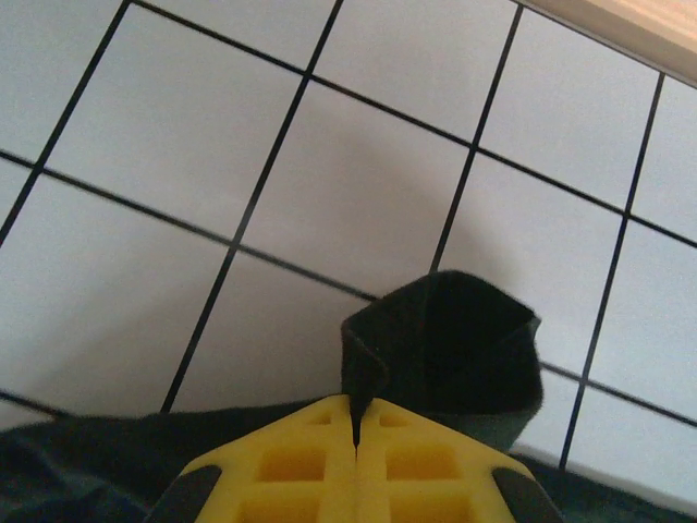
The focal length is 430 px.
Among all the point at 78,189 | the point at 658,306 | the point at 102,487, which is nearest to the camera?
the point at 102,487

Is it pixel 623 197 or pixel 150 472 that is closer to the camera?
pixel 150 472

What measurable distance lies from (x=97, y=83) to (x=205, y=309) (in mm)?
126

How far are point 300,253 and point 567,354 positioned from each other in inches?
6.08

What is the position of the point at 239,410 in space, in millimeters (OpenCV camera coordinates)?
(-50, 68, 200)

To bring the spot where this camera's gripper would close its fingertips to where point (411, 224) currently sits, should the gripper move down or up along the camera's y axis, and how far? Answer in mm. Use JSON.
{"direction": "up", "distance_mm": 55}

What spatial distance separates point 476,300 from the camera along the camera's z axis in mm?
201

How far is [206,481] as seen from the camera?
2.37 inches

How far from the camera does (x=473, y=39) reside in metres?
0.249

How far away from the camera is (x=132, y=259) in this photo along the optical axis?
0.205 meters

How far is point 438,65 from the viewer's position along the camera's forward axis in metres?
0.243

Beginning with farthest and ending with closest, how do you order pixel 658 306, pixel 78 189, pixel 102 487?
pixel 658 306 → pixel 78 189 → pixel 102 487

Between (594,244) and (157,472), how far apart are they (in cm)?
25.1

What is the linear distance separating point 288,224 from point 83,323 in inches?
4.17

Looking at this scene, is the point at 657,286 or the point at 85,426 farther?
the point at 657,286

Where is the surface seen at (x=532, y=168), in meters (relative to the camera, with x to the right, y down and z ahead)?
(0.105, -0.054, 0.244)

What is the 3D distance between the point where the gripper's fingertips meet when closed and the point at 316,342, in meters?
0.121

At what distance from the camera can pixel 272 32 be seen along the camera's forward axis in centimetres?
23.1

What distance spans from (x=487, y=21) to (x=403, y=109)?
7.9cm

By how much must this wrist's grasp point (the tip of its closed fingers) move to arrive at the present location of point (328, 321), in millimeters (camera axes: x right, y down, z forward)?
(-10, -5, 122)

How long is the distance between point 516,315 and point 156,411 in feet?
0.568

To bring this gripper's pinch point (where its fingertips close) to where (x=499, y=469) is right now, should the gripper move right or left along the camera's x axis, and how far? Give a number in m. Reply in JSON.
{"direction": "right", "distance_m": 0.021}

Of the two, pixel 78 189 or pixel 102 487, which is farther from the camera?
pixel 78 189

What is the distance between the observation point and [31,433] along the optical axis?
0.179 metres

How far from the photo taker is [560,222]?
0.242 m

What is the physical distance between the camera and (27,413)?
19.0 cm

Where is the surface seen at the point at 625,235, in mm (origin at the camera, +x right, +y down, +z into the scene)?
(162, -16, 247)
